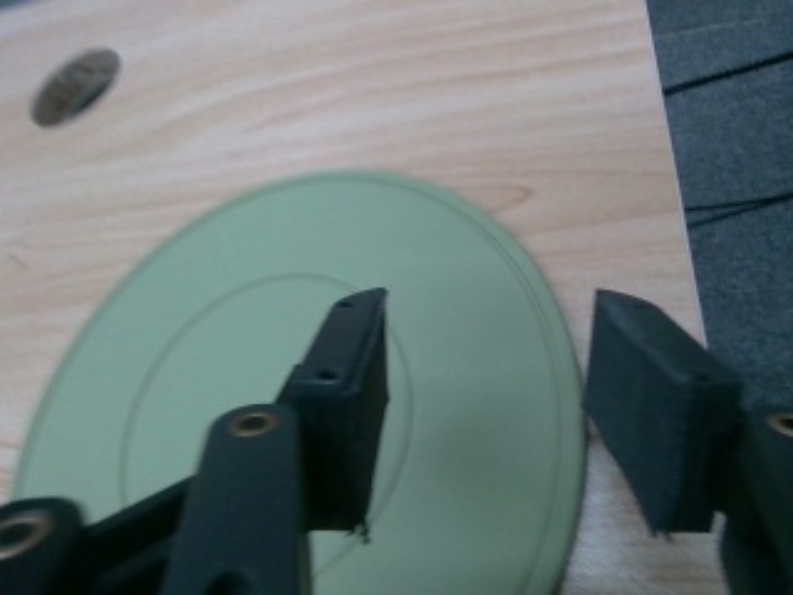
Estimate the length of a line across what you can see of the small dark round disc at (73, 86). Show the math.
Real size ≈ 4.9 cm
Opposite edges: (37, 123), (110, 50)
Apparent size = √((110 − 37)² + (123 − 50)²) = 103 px
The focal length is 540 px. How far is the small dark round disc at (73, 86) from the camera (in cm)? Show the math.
Depth = focal length × real size ÷ apparent size = 540 × 4.9 ÷ 103 = 25.7 cm
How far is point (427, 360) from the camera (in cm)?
13.5
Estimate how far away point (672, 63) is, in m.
0.973
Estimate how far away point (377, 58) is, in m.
0.197
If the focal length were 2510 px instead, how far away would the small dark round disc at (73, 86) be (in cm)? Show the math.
Depth = focal length × real size ÷ apparent size = 2510 × 4.9 ÷ 103 = 119.4 cm
